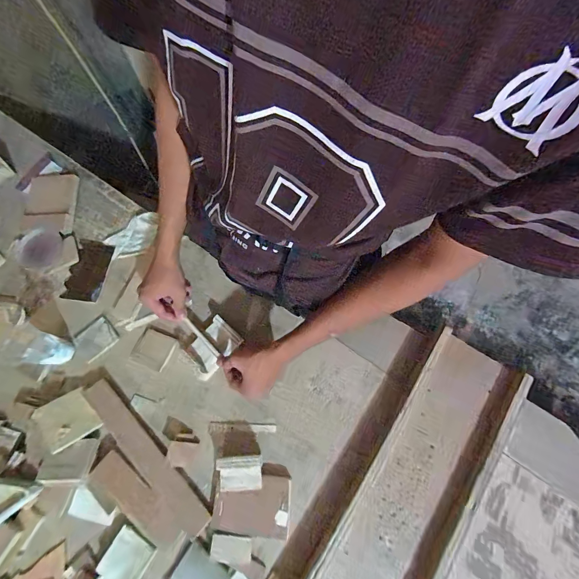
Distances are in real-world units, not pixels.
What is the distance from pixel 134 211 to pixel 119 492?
56.6 centimetres

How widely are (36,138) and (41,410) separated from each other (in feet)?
2.46

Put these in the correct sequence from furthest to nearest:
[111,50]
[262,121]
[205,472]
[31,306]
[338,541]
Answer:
1. [111,50]
2. [31,306]
3. [205,472]
4. [338,541]
5. [262,121]

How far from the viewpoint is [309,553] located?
19.36 inches

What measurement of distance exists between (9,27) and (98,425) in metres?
1.22

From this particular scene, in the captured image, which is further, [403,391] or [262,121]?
[403,391]

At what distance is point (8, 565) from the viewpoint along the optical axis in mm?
506

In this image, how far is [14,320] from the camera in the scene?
2.025 feet

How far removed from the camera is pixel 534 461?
1.841ft

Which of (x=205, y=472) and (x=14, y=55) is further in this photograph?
(x=14, y=55)

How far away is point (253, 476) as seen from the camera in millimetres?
511

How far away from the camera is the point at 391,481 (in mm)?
522

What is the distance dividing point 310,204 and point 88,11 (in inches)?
54.01

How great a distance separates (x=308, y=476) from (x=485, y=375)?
1.177 ft

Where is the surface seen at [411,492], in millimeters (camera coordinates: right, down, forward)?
(195, 325, 520)

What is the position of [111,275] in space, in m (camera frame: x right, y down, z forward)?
(-0.390, -0.032, 0.649)

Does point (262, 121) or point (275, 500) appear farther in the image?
point (275, 500)

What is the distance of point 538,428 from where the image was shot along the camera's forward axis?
575 mm

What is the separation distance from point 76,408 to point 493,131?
0.70 metres

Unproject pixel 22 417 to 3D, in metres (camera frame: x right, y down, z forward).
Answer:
(-0.494, 0.234, 0.552)

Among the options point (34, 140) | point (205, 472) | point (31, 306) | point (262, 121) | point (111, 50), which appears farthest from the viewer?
point (111, 50)

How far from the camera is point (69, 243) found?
0.68m

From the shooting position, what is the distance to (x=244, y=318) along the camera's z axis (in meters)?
0.62
